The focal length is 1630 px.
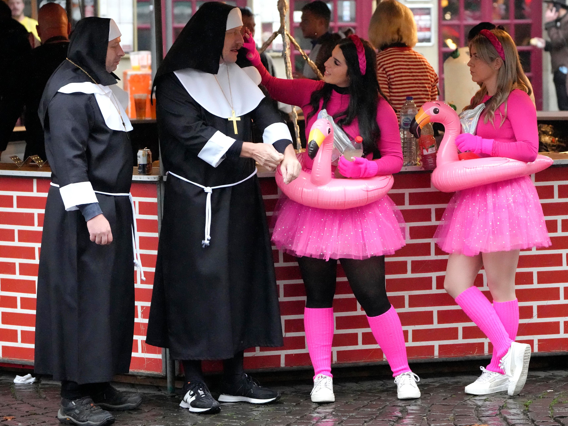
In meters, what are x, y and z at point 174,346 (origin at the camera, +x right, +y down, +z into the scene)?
(-0.53, 0.64, 7.84)

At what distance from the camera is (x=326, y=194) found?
7422mm

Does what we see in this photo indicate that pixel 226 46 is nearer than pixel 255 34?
Yes

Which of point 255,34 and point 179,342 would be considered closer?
point 179,342

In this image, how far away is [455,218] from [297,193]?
0.95 meters

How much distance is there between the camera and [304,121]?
567 inches

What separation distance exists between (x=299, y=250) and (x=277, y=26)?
669 inches

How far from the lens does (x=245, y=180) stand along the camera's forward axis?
7.80m

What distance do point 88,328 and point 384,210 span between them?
1.54 meters

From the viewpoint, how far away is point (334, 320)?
336 inches

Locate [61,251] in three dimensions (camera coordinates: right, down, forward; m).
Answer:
(-0.99, 0.17, 7.25)

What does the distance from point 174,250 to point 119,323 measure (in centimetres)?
46

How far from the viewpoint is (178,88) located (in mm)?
7505

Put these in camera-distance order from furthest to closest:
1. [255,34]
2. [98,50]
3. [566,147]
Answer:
[255,34], [566,147], [98,50]

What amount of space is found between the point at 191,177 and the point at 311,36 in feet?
22.6

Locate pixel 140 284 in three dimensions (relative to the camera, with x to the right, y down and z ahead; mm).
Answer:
(-751, 373, 8517)

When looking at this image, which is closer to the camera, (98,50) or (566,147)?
(98,50)

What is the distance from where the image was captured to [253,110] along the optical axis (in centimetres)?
787

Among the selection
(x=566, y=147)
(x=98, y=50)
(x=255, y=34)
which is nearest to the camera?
(x=98, y=50)

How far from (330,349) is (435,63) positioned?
52.9ft

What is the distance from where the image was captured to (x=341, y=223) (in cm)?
768

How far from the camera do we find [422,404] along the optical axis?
799cm

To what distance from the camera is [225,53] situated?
758 cm
